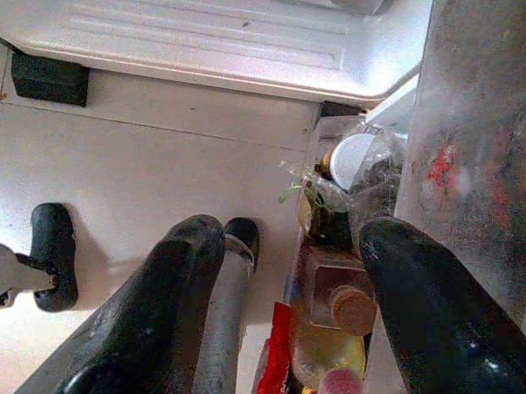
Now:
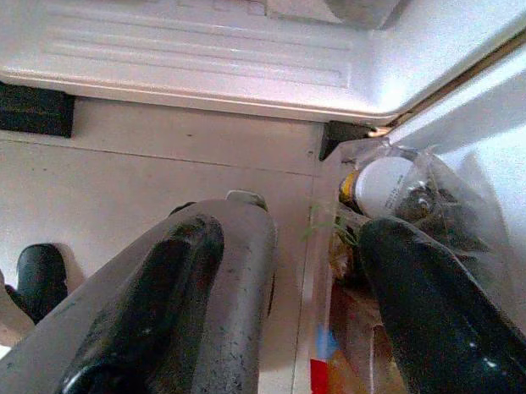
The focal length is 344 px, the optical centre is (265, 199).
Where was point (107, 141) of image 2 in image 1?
[119, 112]
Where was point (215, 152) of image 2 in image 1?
[217, 126]
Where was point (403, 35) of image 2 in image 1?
[394, 22]
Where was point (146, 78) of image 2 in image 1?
[156, 54]
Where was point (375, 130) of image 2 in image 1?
[365, 111]
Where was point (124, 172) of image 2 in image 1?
[133, 141]
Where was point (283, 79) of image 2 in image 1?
[281, 60]
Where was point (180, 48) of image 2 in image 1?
[188, 27]
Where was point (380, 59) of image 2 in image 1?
[372, 45]
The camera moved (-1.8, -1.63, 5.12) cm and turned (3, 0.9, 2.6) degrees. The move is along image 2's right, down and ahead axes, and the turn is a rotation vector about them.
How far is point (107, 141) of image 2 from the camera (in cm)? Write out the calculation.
In image 1: (119, 112)
Lens distortion: small
Corrected for the turn = (119, 112) rotated by (-3, -0.9, -2.6) degrees = (111, 137)
Shift in x = 111 − 107 = 4 px, too small to triangulate
Estimated depth ≈ 56.2 cm
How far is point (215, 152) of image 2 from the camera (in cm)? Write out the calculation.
In image 1: (217, 126)
Lens distortion: small
Corrected for the turn = (217, 126) rotated by (-3, -0.9, -2.6) degrees = (209, 147)
Shift in x = 209 − 215 = -6 px, too small to triangulate
Estimated depth ≈ 56.2 cm
